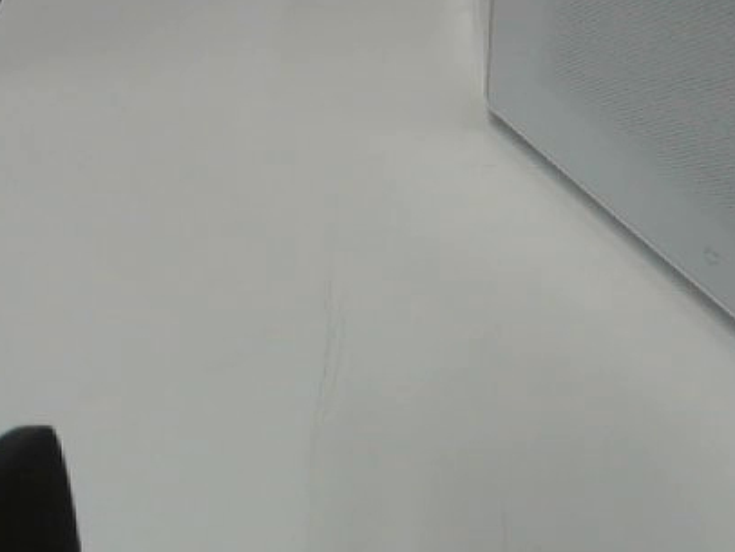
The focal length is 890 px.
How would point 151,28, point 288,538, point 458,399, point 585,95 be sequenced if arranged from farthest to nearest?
point 151,28 → point 585,95 → point 458,399 → point 288,538

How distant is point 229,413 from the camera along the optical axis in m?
0.424

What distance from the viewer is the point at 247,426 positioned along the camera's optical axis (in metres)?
0.419

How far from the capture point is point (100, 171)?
0.538 meters

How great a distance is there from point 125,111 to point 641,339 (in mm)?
345

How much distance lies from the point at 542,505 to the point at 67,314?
25.5 centimetres

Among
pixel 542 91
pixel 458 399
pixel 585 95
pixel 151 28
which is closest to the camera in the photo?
pixel 458 399

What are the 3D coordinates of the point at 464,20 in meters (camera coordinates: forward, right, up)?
(0.617, 0.067, 0.178)

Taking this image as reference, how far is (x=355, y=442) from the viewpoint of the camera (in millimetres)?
410

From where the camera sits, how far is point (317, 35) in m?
0.616

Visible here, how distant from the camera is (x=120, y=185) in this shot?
0.529 m

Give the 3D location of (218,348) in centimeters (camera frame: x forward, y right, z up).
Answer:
(44.8, -7.3, -3.6)

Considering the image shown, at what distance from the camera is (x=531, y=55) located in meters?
0.480

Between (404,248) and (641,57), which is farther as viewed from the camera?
(404,248)

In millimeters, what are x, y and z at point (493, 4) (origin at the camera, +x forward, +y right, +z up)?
(490, 70, 151)

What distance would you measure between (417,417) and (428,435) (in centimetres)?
1.1

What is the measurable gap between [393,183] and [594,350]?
0.515 feet

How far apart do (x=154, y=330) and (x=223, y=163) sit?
0.406 feet

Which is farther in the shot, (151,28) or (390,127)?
(151,28)

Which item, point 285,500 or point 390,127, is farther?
point 390,127

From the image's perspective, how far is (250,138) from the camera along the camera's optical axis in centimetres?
54.9

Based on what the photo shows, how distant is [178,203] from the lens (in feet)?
1.698

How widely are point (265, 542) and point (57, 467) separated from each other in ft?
0.899
